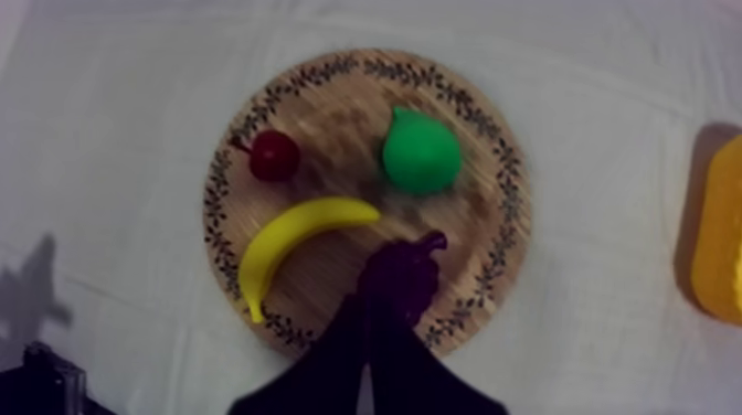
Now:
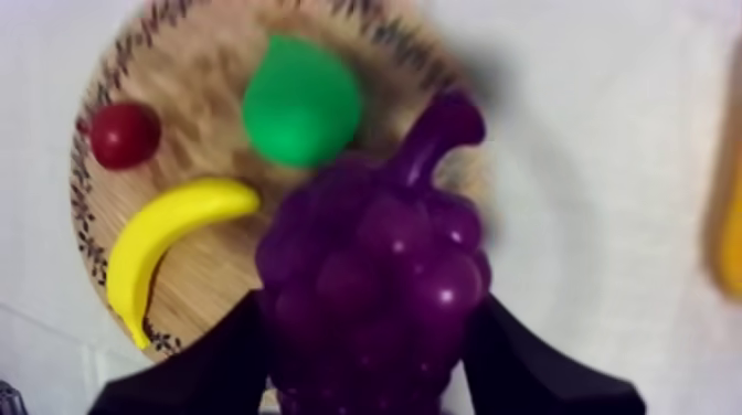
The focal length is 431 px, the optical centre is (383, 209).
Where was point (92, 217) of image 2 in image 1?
[223, 216]
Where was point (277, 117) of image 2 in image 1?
[414, 157]
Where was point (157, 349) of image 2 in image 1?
[267, 326]
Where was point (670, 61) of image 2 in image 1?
[648, 144]
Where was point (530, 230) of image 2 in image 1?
[553, 250]
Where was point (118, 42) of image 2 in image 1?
[268, 89]
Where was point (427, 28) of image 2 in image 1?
[496, 117]
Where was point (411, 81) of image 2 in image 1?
[487, 146]
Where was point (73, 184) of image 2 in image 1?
[209, 188]
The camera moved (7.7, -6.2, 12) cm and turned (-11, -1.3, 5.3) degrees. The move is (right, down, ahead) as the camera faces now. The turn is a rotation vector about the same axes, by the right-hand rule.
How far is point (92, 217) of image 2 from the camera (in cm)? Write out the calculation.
Match in image 1: (223, 216)
Lens distortion: too large to triangulate
Depth: about 27.5 cm
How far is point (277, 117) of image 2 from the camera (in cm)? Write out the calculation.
Match in image 1: (414, 157)
Lens distortion: small
With the camera's turn undone = (414, 157) rotated by (11, 1.3, -5.3) degrees = (416, 67)
Shift in x = 416 - 277 = 139 px
Pixels from centre = 416 - 383 = 33 px
Depth = (focal length * move right - pixels from centre * move ahead) / shift = (431 * 7.7 - 33 * 12) / 139 = (3318.7 - 396) / 139 = 2922.7 / 139 = 21.0 cm
